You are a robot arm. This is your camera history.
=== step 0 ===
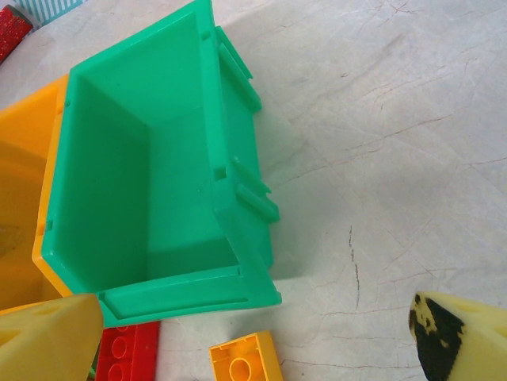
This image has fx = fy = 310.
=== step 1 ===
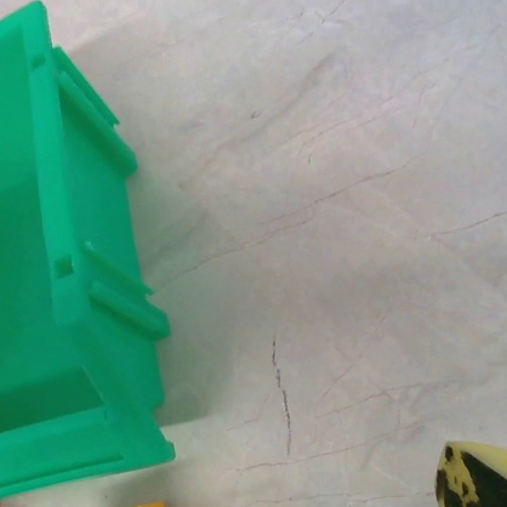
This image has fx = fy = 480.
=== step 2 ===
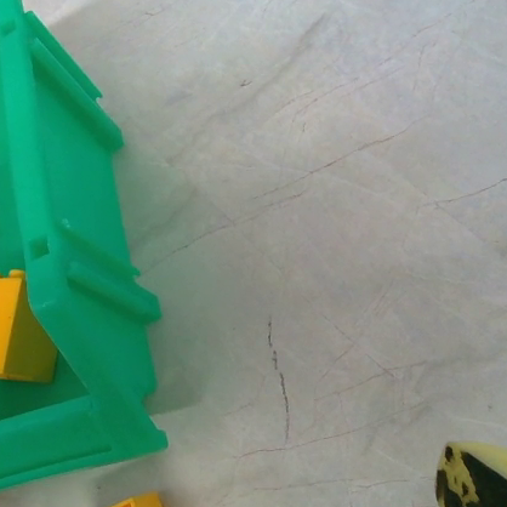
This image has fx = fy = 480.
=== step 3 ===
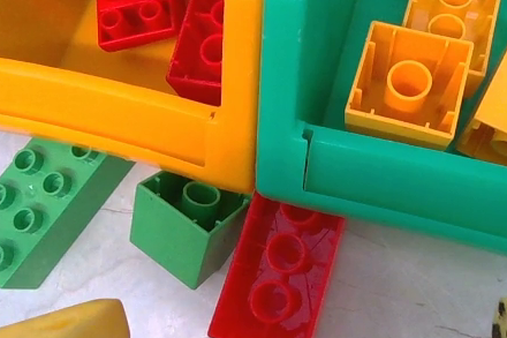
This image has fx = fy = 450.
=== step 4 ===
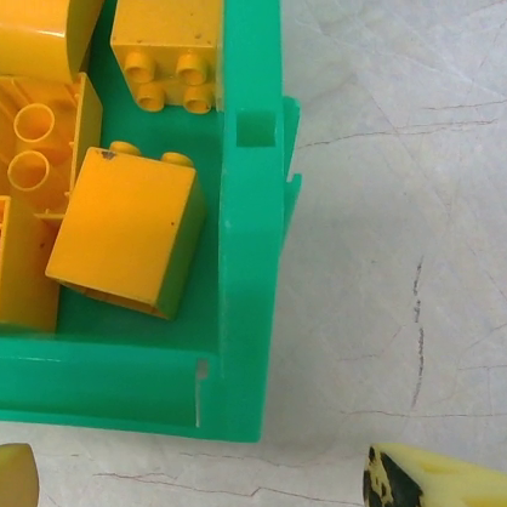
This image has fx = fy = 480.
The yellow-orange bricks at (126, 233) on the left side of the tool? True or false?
True.
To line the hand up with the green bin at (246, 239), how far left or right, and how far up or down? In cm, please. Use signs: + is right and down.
[0.8, -4.2]
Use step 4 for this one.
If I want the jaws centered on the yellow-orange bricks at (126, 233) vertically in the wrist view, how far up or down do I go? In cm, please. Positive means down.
-3.0
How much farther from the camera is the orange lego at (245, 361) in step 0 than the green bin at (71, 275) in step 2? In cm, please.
2.9
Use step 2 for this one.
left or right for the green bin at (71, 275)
left
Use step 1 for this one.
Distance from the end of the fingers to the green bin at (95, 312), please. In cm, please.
7.0
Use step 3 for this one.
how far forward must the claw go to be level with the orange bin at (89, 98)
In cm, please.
7.2
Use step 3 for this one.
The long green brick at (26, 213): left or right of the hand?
left
